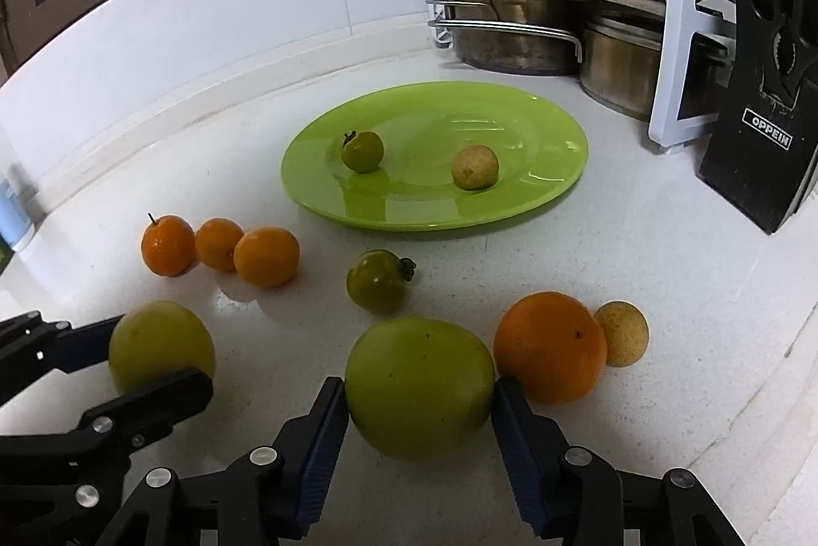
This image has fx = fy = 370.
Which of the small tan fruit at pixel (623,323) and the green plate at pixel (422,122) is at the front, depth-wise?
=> the small tan fruit
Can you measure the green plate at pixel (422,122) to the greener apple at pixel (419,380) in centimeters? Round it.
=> 25 cm
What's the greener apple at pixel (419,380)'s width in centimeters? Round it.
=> 4 cm
